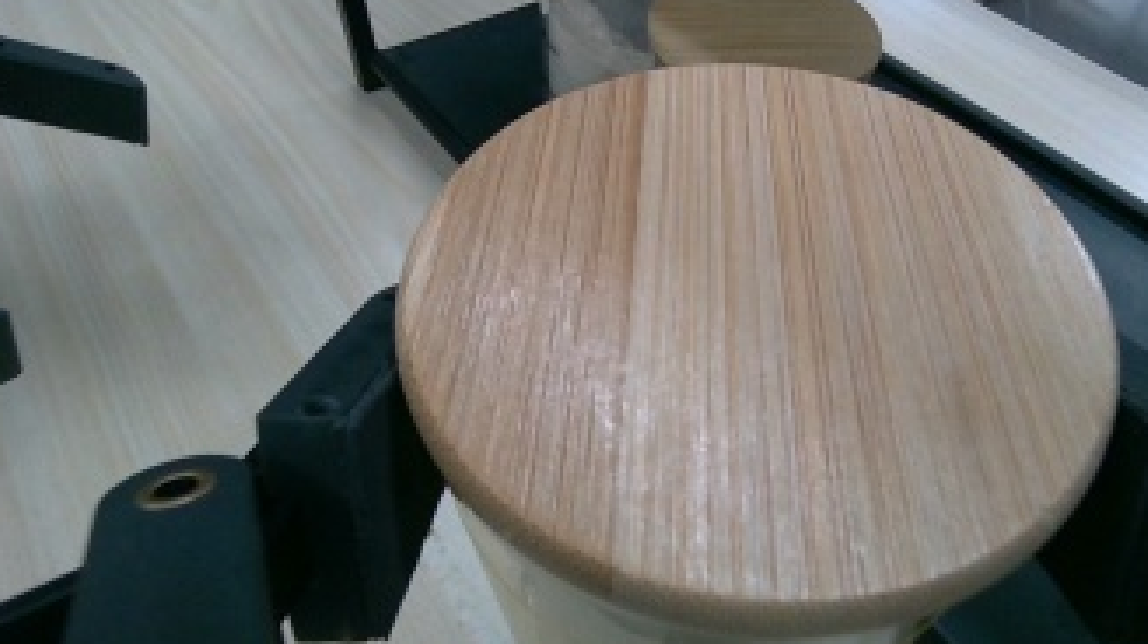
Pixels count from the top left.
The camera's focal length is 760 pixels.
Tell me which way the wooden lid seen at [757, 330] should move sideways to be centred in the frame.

left

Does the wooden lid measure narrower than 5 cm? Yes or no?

no

